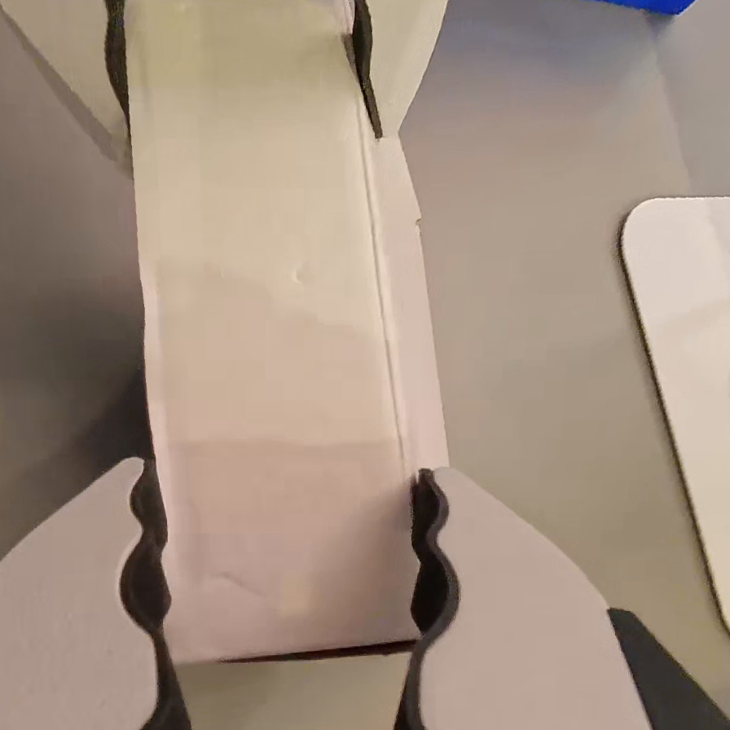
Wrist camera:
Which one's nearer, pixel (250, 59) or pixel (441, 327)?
Pixel (250, 59)
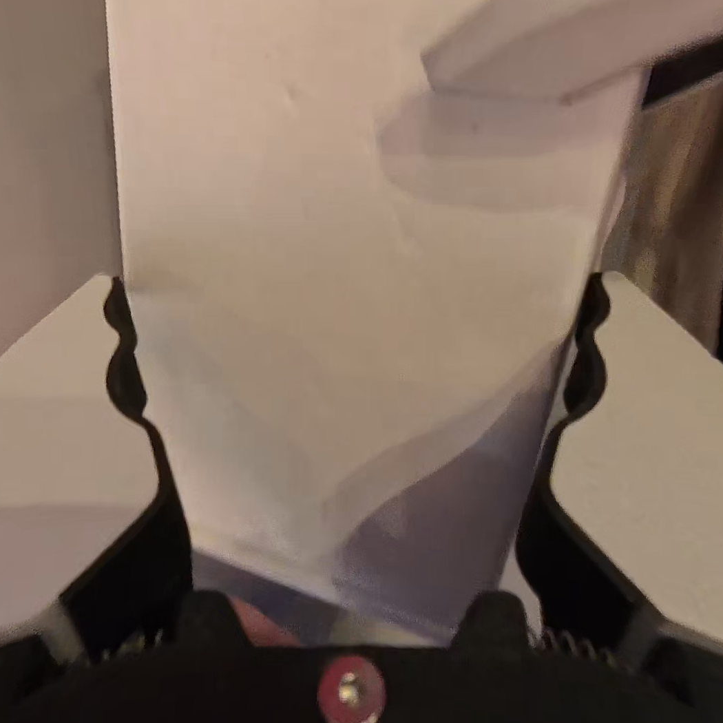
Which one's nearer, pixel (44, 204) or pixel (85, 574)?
Pixel (85, 574)
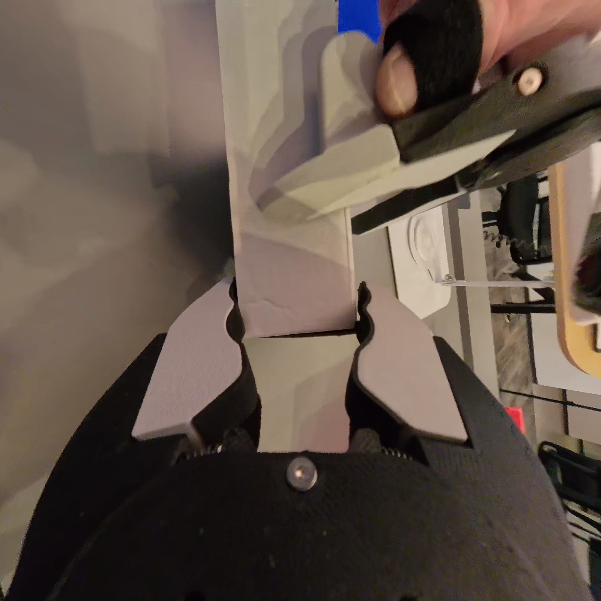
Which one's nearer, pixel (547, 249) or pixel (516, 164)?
Pixel (516, 164)
